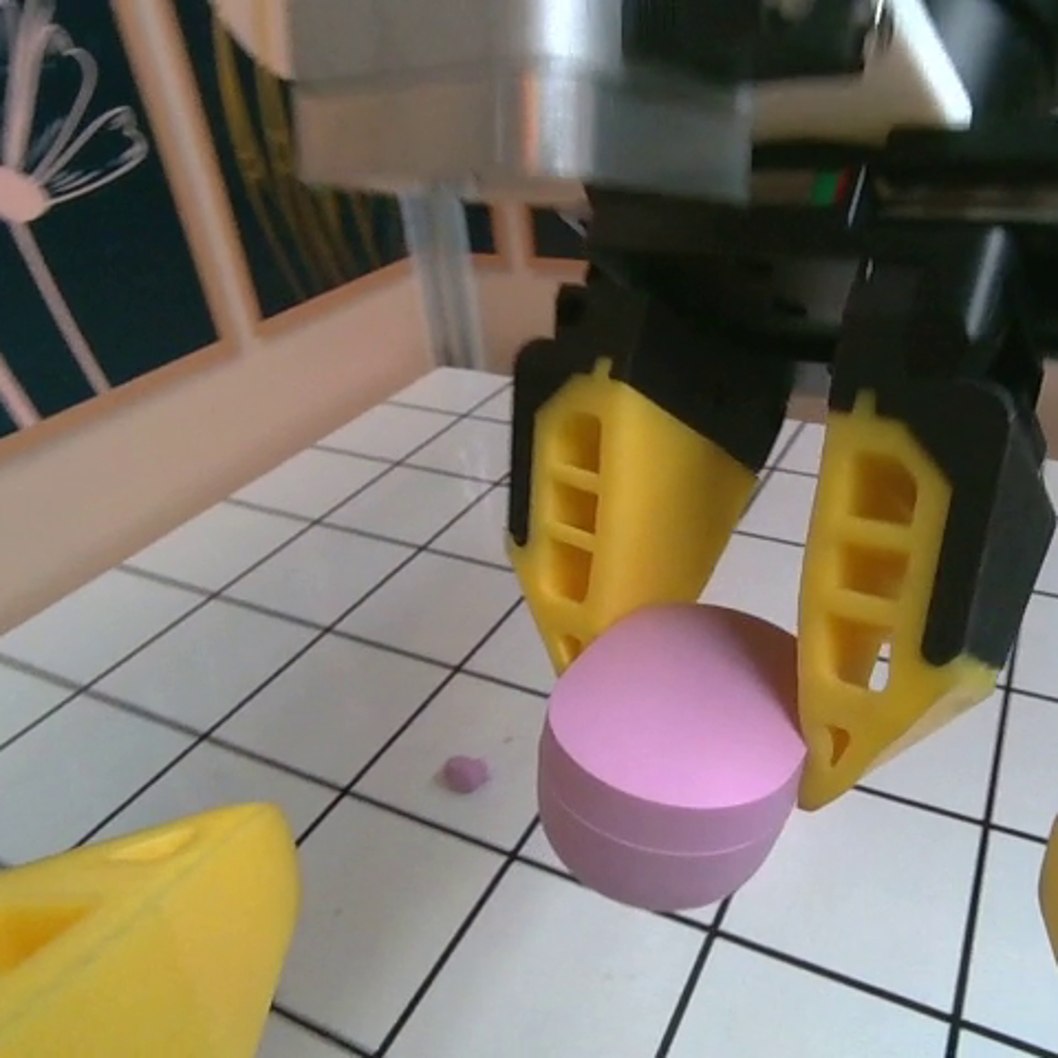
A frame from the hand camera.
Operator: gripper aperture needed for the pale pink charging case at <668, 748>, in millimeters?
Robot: 39 mm
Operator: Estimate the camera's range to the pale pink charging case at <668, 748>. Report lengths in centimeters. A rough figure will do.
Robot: 13 cm
